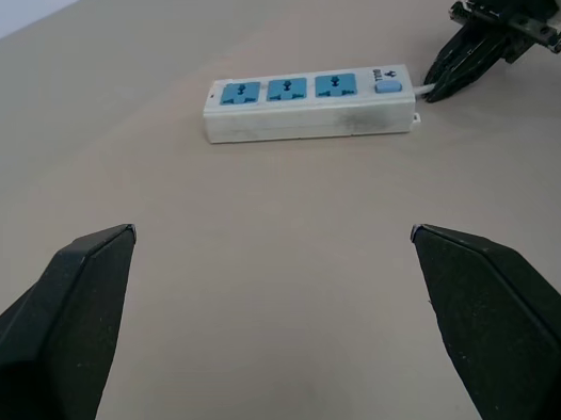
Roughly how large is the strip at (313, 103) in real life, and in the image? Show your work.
Physical size ≈ 17.0 cm
Edges: (202, 111), (415, 97)
Size in the image = √((415 - 202)² + (111 - 97)²) = 213 px
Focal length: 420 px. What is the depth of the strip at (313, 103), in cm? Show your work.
Distance = focal length × physical size / size in the image = 420 × 17.0 / 213 = 33.5 cm
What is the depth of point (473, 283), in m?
0.078
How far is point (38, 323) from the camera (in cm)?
6.1
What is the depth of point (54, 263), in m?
0.073
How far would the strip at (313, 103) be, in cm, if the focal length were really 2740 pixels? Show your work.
Distance = focal length × physical size / size in the image = 2740 × 17.0 / 213 = 218.7 cm
